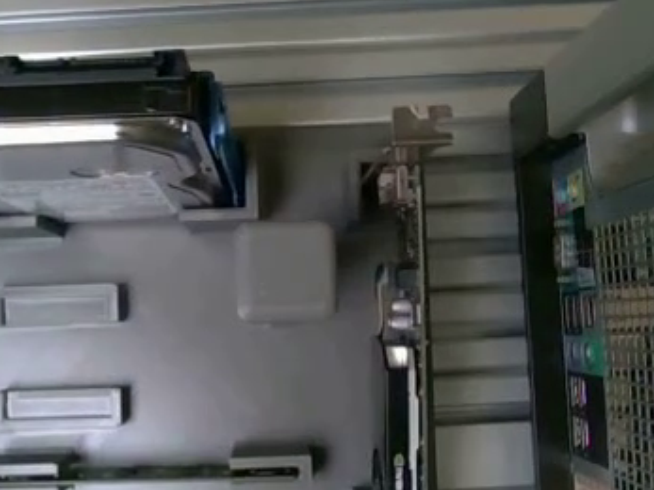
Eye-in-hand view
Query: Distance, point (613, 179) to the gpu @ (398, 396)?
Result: approx. 11.6 cm
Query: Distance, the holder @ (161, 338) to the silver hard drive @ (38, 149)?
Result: approx. 14.6 cm
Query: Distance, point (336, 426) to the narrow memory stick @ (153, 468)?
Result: approx. 8.6 cm
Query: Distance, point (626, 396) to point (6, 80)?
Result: approx. 24.1 cm
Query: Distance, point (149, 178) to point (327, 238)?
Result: approx. 7.7 cm
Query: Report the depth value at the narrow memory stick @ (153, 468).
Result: approx. 32.7 cm
